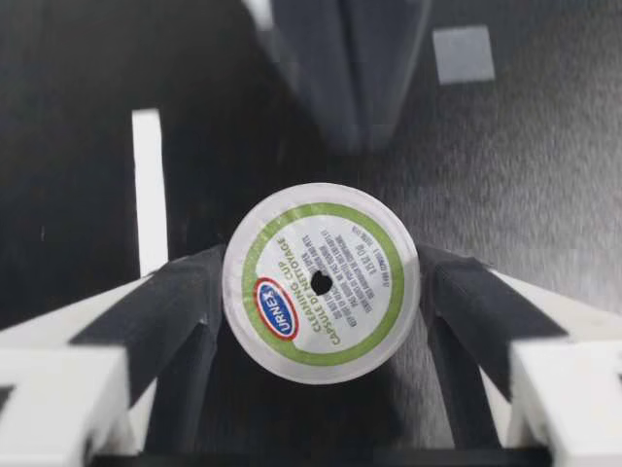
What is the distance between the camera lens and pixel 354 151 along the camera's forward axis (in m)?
0.20

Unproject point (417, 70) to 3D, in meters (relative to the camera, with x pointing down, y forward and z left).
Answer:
(-0.052, 0.201, -0.028)

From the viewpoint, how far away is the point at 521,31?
0.20 m

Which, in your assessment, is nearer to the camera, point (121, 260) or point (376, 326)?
point (376, 326)

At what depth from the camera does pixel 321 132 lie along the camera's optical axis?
19.8 cm

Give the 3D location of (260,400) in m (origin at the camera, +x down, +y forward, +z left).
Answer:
(0.052, 0.187, 0.021)

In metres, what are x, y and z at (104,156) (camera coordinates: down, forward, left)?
(-0.023, 0.196, 0.071)

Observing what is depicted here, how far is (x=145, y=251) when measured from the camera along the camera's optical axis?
0.631 feet

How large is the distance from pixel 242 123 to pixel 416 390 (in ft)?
0.33

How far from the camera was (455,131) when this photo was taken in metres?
0.20

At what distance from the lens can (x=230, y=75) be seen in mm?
200

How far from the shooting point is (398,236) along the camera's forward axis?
0.408ft

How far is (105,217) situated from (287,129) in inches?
2.49

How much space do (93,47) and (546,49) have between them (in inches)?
5.80

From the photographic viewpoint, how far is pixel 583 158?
0.20 m

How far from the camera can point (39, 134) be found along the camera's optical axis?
0.20 m

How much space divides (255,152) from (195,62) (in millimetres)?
36

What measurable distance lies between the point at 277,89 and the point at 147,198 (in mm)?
54

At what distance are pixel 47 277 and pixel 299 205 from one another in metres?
0.11

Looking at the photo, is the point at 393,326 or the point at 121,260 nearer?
the point at 393,326
